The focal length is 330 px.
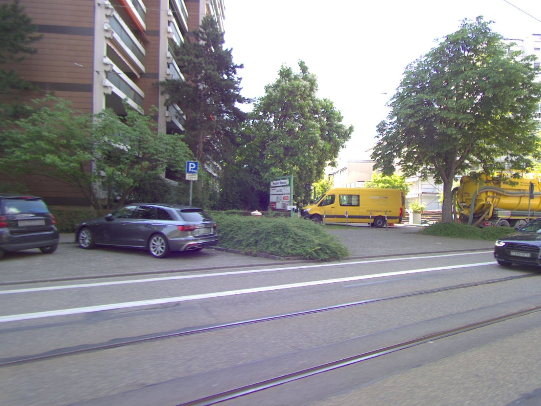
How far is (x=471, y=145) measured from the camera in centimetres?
1891

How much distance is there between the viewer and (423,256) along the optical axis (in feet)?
33.9

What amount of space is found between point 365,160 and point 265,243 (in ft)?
151

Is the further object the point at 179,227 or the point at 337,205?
the point at 337,205

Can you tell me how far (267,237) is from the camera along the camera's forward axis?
10.1 m

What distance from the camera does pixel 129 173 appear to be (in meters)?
14.1

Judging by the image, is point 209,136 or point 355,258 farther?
point 209,136

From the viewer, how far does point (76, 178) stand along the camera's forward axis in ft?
50.0

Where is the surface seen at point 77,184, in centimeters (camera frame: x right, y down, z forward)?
(-888, -81, 1568)

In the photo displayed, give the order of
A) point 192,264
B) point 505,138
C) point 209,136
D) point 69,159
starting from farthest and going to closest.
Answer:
point 209,136
point 505,138
point 69,159
point 192,264

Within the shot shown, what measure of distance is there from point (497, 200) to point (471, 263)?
12.8 metres

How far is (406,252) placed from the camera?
1153 cm

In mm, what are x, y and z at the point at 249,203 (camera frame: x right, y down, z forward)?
(-1580, 8, 25904)

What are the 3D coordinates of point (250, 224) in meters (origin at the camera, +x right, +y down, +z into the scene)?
(-0.67, 0.67, 11.01)

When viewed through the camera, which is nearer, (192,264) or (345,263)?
(192,264)

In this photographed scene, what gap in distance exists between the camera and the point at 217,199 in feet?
76.0

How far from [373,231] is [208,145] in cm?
1400

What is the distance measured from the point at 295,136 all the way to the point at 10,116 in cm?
1583

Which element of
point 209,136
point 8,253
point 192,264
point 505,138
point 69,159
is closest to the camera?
point 192,264

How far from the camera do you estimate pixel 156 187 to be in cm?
1733

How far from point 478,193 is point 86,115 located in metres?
20.4

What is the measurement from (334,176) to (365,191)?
38.3 m

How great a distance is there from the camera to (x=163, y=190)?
17.6m
